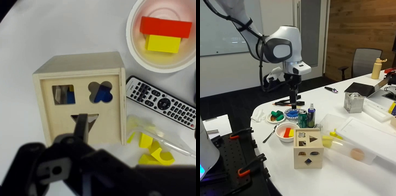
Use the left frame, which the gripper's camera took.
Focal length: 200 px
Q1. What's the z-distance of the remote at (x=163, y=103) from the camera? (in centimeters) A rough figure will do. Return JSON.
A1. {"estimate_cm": 46}

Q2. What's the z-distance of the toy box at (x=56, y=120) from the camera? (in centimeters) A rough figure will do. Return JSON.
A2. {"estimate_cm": 36}

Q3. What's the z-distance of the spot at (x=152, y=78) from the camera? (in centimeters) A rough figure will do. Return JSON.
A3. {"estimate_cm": 45}

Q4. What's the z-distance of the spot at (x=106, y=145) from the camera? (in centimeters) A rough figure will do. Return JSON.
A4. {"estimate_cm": 52}

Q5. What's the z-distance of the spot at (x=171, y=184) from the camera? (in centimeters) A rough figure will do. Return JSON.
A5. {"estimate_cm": 8}

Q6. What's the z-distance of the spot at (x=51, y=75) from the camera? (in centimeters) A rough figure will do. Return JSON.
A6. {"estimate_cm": 31}

